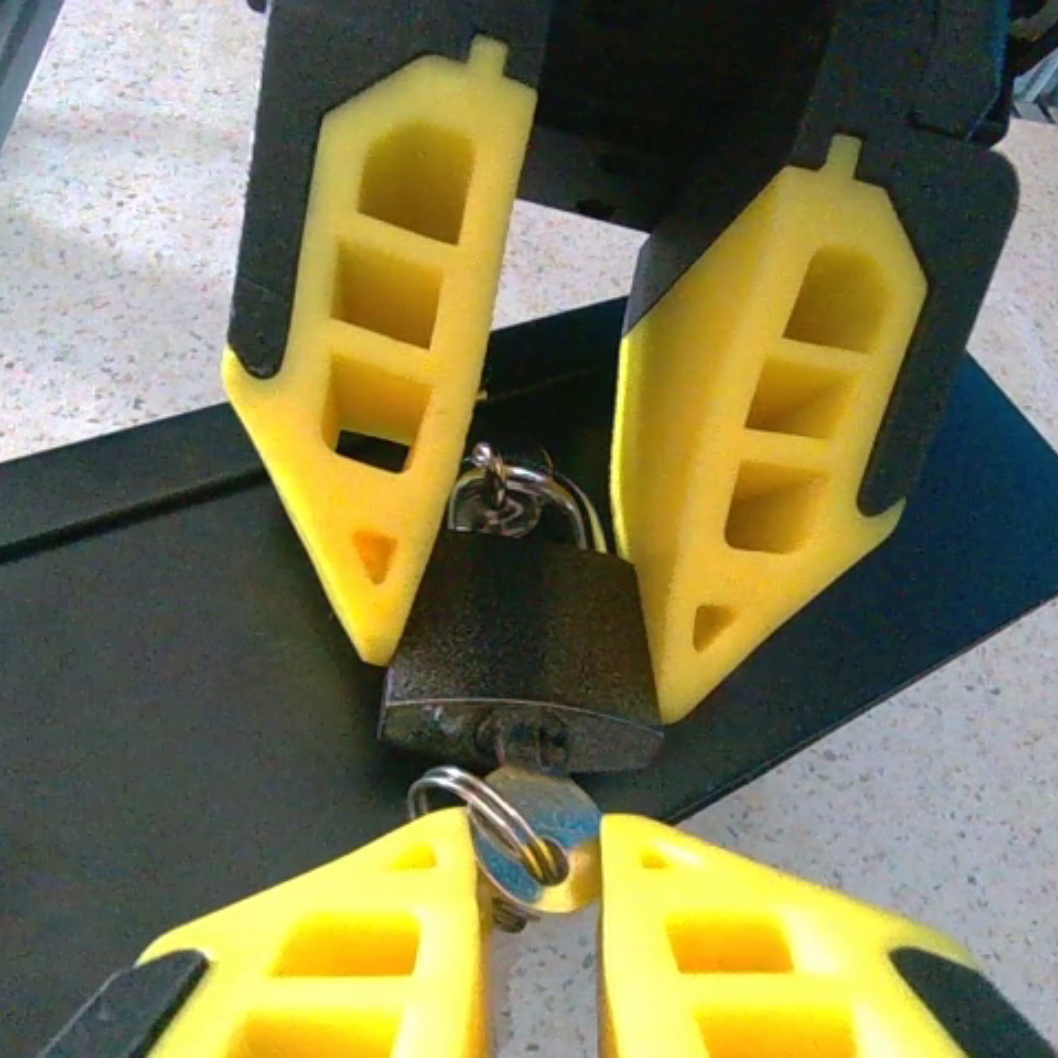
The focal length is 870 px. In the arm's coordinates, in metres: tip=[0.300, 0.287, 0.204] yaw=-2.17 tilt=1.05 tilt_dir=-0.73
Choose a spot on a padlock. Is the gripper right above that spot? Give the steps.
Padlock: at (523, 640)
Going straight down, the gripper lands at: (542, 858)
Error right in the picture ≈ -0.003 m
Error up in the picture ≈ 0.022 m
Picture right, in the arm's axes = (cos(yaw), sin(yaw)) = (cos(-2.17), sin(-2.17)) = (-0.564, -0.826)
Picture up, in the arm's axes = (-sin(yaw), cos(yaw)) = (0.826, -0.564)
Move = error right * picture right + error up * picture up = -0.003 * (-0.564, -0.826) + 0.022 * (0.826, -0.564) = (0.020, -0.010) m
Target = tip + move = (0.300, 0.287) + (0.020, -0.010) = (0.320, 0.277) m
Distance to move = sqrt(0.020^2 + (-0.010)^2) = 0.022 m
Lined up (within 0.02 m)? 0.022 >= 0.02, so no
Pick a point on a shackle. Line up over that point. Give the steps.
Shackle: at (523, 492)
Going straight down, the gripper lands at: (542, 858)
Error right in the picture ≈ 0.001 m
Error up in the picture ≈ 0.057 m
Picture right, in the arm's axes = (cos(yaw), sin(yaw)) = (cos(-2.17), sin(-2.17)) = (-0.564, -0.826)
Picture up, in the arm's axes = (-sin(yaw), cos(yaw)) = (0.826, -0.564)
Move = error right * picture right + error up * picture up = 0.001 * (-0.564, -0.826) + 0.057 * (0.826, -0.564) = (0.047, -0.033) m
Target = tip + move = (0.300, 0.287) + (0.047, -0.033) = (0.347, 0.254) m
Distance to move = sqrt(0.047^2 + (-0.033)^2) = 0.057 m
Already lined up (within 0.02 m)? 0.057 >= 0.02, so no
